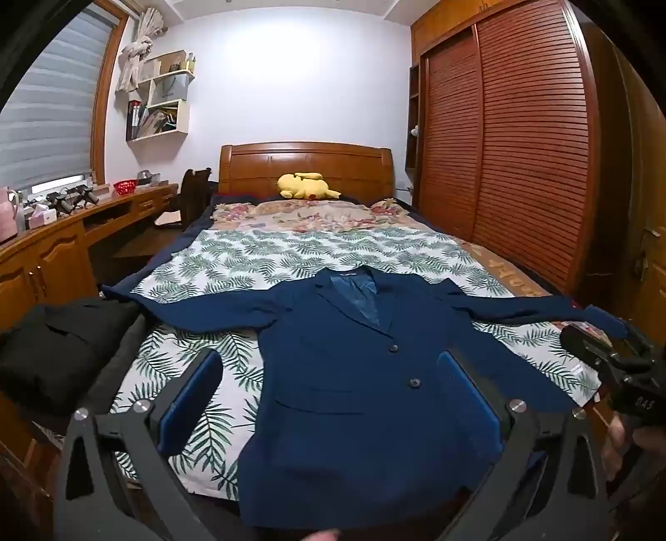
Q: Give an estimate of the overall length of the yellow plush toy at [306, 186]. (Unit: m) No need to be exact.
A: ~0.38 metres
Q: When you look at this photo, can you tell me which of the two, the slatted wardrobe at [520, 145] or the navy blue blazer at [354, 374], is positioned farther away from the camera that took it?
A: the slatted wardrobe
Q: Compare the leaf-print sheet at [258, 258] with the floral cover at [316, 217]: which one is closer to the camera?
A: the leaf-print sheet
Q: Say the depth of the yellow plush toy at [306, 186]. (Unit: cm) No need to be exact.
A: ~179 centimetres
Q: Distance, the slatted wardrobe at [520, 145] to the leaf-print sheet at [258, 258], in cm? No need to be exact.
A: ~120 centimetres
